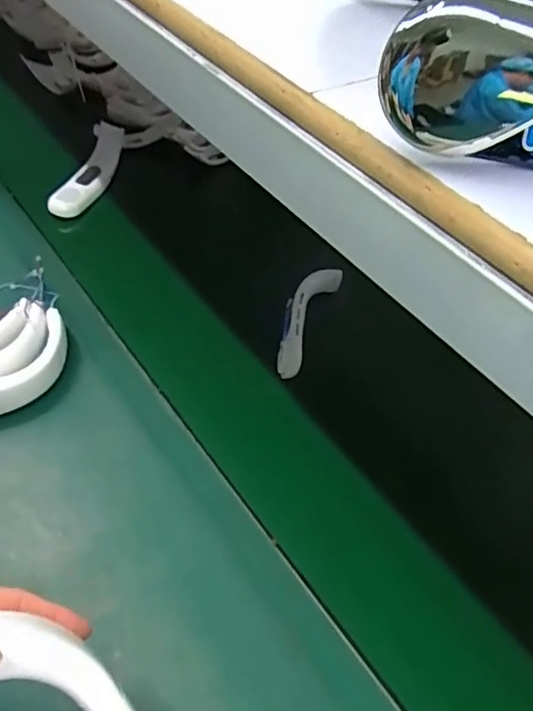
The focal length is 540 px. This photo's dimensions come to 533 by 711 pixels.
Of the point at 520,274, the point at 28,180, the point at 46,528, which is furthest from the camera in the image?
the point at 28,180

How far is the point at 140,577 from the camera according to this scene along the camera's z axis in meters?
0.542

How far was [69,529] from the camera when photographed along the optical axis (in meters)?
0.568

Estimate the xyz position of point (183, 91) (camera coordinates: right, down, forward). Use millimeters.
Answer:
(-48, -156, 327)

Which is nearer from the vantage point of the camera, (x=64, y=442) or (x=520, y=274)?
(x=520, y=274)

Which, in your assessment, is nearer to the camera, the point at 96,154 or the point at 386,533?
the point at 386,533

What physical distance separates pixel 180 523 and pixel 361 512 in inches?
9.73

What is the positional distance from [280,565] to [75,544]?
0.213 metres

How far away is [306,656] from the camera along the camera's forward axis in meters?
0.554

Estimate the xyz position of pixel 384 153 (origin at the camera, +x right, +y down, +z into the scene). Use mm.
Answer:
(47, -81, 215)

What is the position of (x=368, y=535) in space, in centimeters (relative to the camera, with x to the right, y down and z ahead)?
(13.1, 23.0, 67.8)

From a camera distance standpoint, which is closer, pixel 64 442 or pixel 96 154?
pixel 64 442

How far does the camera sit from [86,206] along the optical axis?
93.3cm

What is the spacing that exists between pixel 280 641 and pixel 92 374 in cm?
39.4

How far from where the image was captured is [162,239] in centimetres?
105.0

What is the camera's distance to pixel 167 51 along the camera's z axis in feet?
1.011

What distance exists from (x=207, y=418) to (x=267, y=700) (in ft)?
1.133

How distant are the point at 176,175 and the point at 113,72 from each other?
0.379m

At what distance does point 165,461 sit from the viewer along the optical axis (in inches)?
24.24

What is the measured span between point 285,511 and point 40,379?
0.349 meters

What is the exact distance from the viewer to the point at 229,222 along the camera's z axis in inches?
40.92

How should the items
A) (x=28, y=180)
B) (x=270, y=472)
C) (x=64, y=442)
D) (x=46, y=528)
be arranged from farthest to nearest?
1. (x=28, y=180)
2. (x=270, y=472)
3. (x=64, y=442)
4. (x=46, y=528)

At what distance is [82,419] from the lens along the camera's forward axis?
0.660 m
